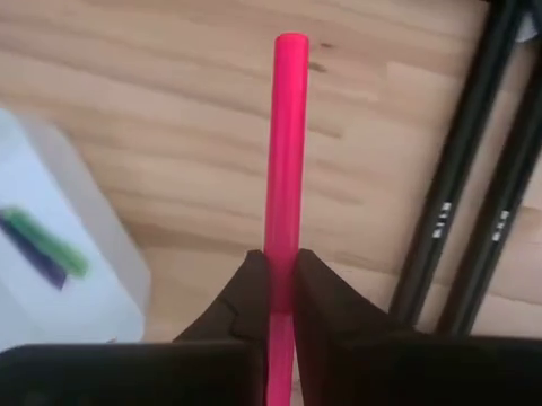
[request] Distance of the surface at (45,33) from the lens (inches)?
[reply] ~11.2 inches.
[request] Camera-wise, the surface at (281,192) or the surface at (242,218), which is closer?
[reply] The surface at (281,192).
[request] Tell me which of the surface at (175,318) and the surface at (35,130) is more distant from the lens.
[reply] The surface at (175,318).
